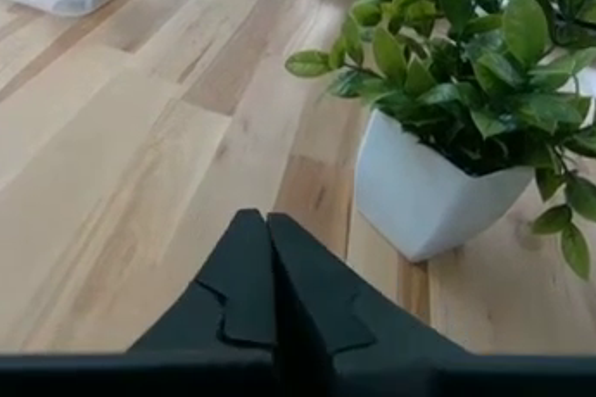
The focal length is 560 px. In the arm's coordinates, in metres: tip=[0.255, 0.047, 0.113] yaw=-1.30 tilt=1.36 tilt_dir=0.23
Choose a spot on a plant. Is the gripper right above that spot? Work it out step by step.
Plant: pixel (517, 40)
Where the gripper would land: below the picture
Error right in the picture ≈ 0.105 m
Error up in the picture ≈ 0.123 m
Picture right, in the arm's axes = (cos(yaw), sin(yaw)) = (cos(-1.30), sin(-1.30)) = (0.267, -0.964)
Picture up, in the arm's axes = (-sin(yaw), cos(yaw)) = (0.964, 0.267)
Move = error right × picture right + error up × picture up = 0.105 × (0.267, -0.964) + 0.123 × (0.964, 0.267) = (0.147, -0.068) m
Target = tip + move = (0.255, 0.047) + (0.147, -0.068) = (0.402, -0.021) m
Length of the move = √(0.147² + (-0.068)²) = 0.162 m
Lined up (within 0.02 m)? 0.162 ≥ 0.02, so no
